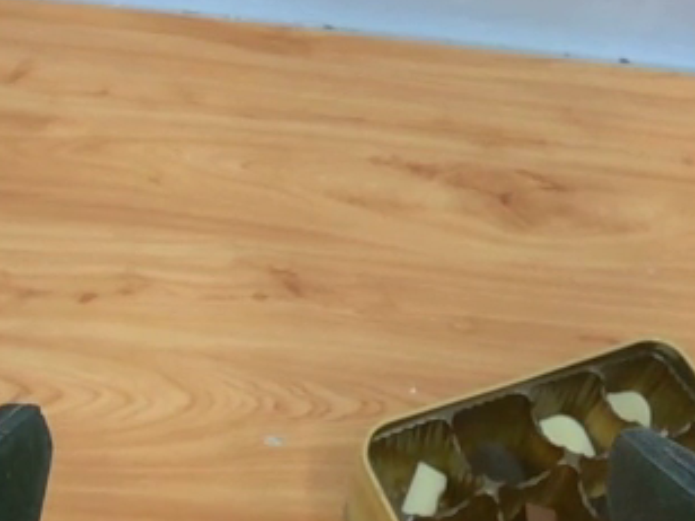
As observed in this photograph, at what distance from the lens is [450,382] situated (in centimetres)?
53.1

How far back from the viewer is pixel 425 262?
1.924 ft

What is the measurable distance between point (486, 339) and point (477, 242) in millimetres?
75

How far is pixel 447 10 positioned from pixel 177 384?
371mm

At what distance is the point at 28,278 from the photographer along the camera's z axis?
544 millimetres

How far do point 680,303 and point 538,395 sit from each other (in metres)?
0.16

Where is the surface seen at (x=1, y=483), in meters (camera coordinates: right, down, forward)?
(-0.046, 0.030, 0.127)

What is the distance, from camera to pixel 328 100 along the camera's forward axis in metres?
0.67

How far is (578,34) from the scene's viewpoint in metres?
0.74

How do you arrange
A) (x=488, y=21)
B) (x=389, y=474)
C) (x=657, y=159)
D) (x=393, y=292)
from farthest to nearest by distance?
(x=488, y=21), (x=657, y=159), (x=393, y=292), (x=389, y=474)

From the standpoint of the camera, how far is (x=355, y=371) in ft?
1.73

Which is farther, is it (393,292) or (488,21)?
(488,21)

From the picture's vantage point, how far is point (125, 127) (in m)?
0.63

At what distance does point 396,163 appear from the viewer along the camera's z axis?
640 millimetres

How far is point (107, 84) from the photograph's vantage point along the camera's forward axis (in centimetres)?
65.9

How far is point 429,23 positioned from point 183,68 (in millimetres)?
190

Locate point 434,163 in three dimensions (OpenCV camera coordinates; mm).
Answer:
(56, -62, 645)

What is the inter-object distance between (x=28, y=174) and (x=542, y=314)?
321 mm

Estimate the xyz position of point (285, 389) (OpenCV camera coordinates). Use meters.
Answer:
(-0.033, 0.069, 0.515)

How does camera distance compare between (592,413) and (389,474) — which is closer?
(389,474)

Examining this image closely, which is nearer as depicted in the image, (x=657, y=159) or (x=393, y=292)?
(x=393, y=292)

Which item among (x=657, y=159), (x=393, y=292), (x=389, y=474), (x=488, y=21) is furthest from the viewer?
(x=488, y=21)

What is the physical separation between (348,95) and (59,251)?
23.3 cm
